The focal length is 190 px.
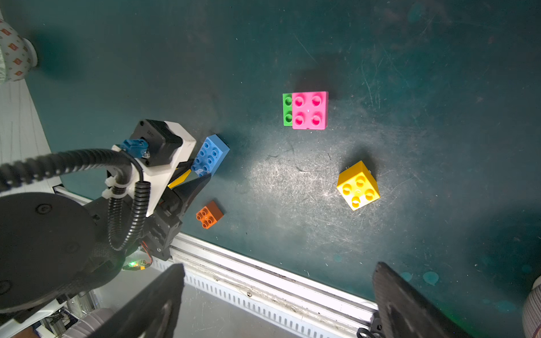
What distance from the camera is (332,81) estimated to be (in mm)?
217

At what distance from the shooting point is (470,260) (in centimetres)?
21.7

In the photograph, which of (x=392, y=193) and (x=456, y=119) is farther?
(x=392, y=193)

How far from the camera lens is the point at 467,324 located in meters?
0.24

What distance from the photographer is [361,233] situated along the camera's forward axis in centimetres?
25.7

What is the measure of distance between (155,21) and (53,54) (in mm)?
296

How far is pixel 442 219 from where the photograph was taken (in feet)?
0.71

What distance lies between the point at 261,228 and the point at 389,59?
268 millimetres

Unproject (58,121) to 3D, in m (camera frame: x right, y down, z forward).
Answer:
(-0.501, -0.104, 0.463)

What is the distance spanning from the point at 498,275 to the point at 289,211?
243mm

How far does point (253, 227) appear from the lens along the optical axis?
325 mm

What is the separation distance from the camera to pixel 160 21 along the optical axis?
0.28 metres

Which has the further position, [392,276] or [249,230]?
[249,230]

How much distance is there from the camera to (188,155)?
0.23 meters

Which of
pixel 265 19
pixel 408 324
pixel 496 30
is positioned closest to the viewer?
pixel 408 324

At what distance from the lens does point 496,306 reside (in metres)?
0.22

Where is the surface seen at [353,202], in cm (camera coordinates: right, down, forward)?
(9.1, 3.4, 20.9)

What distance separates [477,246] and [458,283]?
0.05m

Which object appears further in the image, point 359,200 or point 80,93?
point 80,93

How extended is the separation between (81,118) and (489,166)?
0.68 m

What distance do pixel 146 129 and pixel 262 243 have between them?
23.4 cm

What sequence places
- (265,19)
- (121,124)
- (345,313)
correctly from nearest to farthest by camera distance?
1. (265,19)
2. (345,313)
3. (121,124)

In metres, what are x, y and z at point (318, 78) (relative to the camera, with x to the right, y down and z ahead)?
(0.057, -0.098, 0.222)
